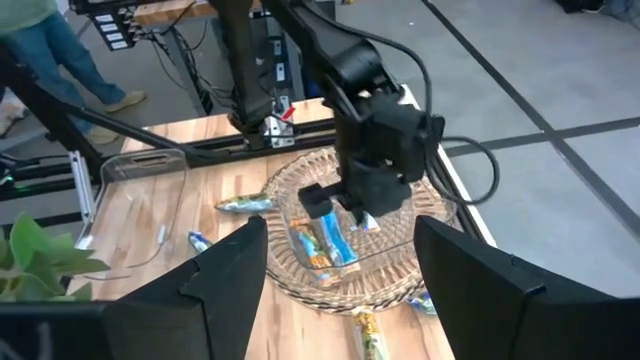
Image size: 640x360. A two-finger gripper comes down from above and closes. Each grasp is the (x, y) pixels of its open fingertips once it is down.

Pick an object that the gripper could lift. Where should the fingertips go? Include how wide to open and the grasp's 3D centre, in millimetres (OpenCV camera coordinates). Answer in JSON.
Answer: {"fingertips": [[251, 222], [265, 188]], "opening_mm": 86, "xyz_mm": [-120, 55, 659]}

